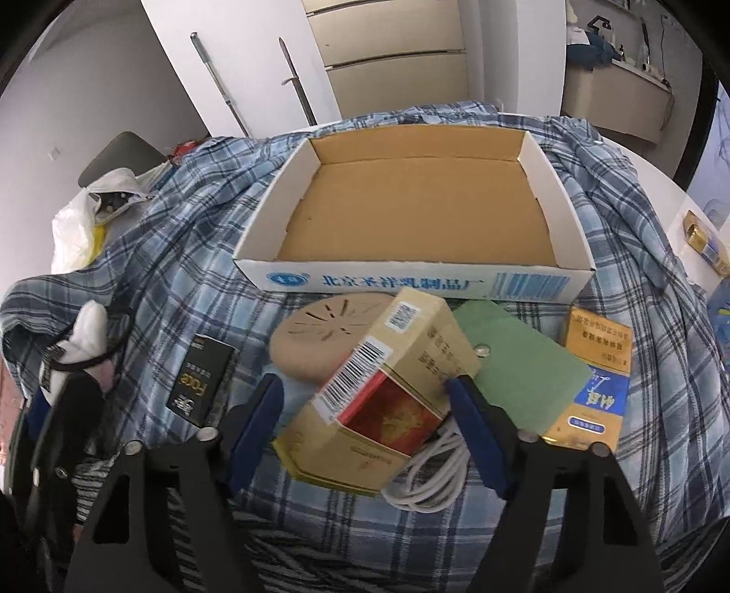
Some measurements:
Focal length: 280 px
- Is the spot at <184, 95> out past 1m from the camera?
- yes
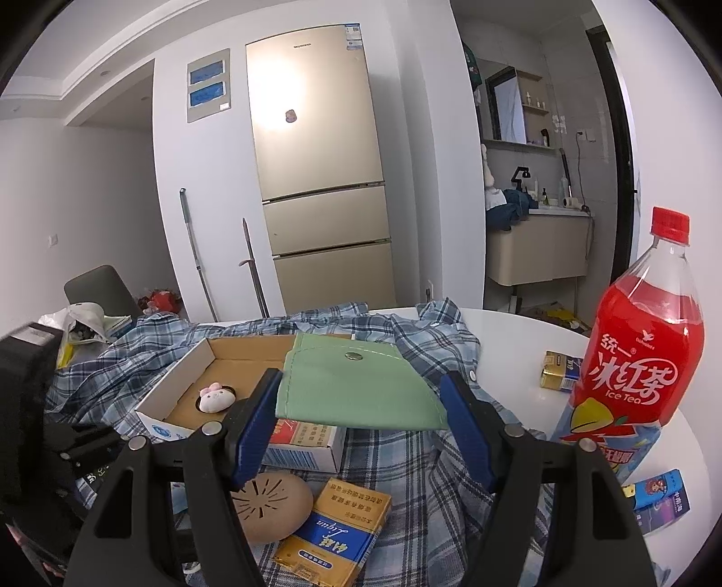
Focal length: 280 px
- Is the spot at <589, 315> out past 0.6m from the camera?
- yes
